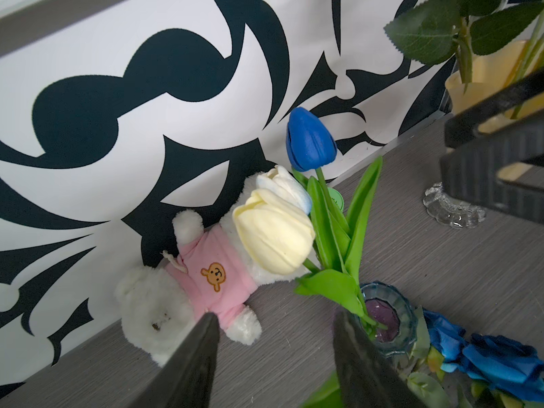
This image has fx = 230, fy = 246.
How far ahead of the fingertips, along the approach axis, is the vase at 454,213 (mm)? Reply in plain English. Along the tool axis, the vase at 454,213 sits beyond the tool tip by 275 millimetres.
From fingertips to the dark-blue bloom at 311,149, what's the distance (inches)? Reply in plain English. The straight-line distance between the gripper tips and the dark-blue bloom at 311,149 is 3.8 inches.
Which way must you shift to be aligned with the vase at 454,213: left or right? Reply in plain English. The vase at 454,213 lies to the gripper's right.
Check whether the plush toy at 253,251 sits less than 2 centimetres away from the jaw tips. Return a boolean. false
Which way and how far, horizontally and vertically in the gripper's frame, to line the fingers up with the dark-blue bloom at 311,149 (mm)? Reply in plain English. In the gripper frame, pointing the fingers straight at the dark-blue bloom at 311,149 calls for a shift of 26 millimetres to the right and 48 millimetres up.
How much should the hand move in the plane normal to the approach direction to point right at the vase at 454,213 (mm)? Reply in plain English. To center the vase at 454,213 on the tool axis, the gripper moves 316 millimetres to the right and 114 millimetres down.
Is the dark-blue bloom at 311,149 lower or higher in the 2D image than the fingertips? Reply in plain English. In the 2D image, the dark-blue bloom at 311,149 appears higher than the fingertips.
